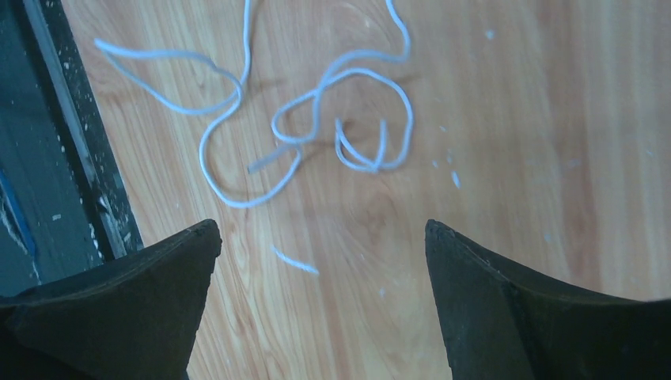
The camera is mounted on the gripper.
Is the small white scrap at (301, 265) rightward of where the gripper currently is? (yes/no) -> No
